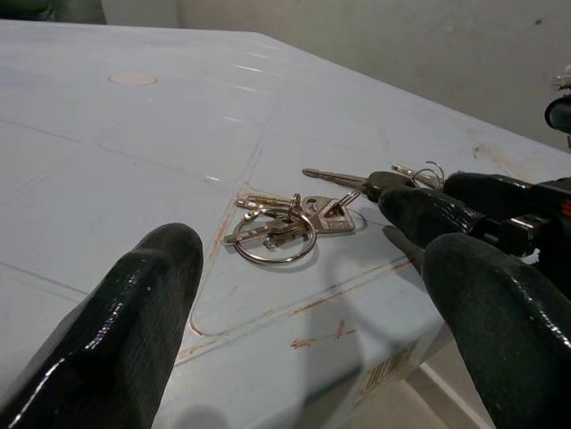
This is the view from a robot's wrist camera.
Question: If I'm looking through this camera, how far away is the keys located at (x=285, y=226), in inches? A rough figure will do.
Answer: 7 inches

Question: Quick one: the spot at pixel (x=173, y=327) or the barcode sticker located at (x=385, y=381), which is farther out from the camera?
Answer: The barcode sticker located at (x=385, y=381)

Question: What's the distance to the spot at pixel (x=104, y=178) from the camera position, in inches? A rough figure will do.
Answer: 8 inches

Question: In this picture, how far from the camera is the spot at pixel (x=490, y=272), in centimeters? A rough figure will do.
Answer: 8 centimeters

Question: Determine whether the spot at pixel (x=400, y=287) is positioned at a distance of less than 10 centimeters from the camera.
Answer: No

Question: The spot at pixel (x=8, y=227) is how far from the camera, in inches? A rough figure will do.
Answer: 6 inches

